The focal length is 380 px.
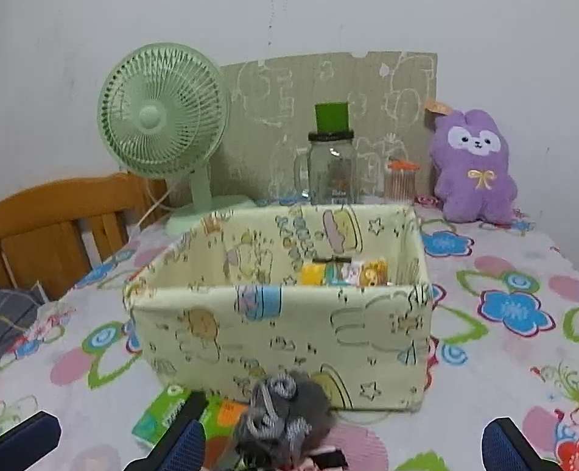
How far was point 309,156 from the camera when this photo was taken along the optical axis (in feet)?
1.932

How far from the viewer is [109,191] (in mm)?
796

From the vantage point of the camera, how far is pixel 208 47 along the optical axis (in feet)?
2.219

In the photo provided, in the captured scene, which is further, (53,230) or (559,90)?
(53,230)

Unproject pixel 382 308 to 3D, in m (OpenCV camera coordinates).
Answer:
(0.050, 0.038, 0.194)

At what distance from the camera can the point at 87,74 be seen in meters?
0.735

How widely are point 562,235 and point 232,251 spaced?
68.2cm

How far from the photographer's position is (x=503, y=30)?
1.776ft

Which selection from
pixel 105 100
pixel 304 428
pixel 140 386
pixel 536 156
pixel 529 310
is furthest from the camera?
pixel 536 156

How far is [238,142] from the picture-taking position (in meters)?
0.740

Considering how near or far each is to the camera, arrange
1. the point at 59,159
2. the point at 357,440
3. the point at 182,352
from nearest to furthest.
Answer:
the point at 357,440 → the point at 182,352 → the point at 59,159

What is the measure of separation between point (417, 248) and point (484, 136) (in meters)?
0.438

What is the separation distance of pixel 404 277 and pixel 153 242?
18.86 inches

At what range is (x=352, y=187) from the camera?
587 millimetres

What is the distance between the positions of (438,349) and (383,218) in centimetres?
12.4

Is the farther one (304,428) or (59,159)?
(59,159)

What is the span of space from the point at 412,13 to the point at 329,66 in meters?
0.185

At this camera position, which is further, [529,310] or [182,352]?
[529,310]

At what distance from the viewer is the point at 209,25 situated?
0.658 meters

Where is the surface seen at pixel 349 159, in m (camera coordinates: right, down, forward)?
(0.091, -0.120, 0.577)

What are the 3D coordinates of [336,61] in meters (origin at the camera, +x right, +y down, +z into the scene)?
(0.074, -0.328, 0.645)

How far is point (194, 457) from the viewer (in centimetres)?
9.6

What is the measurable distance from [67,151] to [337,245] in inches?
31.65
